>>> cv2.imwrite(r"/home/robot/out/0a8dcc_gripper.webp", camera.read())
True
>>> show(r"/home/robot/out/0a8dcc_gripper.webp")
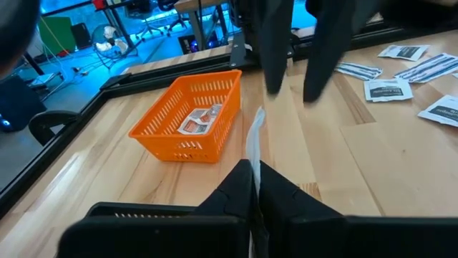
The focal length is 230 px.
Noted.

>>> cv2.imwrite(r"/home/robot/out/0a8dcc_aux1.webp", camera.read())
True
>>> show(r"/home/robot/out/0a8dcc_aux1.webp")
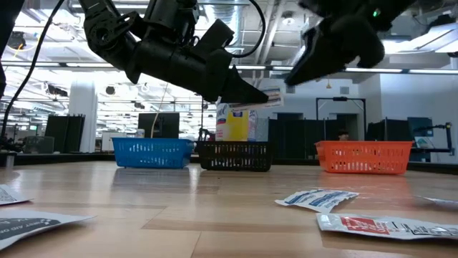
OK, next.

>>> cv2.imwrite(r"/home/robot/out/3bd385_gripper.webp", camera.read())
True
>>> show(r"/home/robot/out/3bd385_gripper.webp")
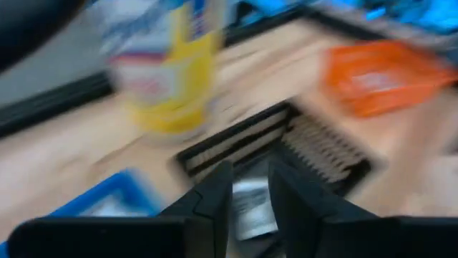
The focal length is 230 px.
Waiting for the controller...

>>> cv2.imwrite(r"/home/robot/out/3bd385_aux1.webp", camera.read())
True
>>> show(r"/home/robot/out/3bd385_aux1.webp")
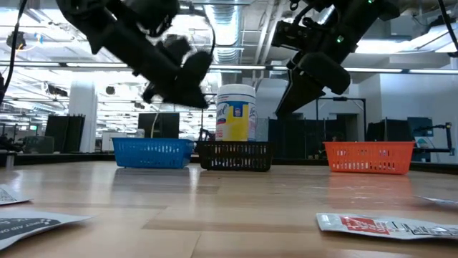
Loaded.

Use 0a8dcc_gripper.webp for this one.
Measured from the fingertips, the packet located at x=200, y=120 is 26.3 cm away.
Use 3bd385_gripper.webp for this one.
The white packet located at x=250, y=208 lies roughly 12.7 cm from the fingertips.
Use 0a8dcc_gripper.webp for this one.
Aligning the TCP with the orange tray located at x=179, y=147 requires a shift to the left.
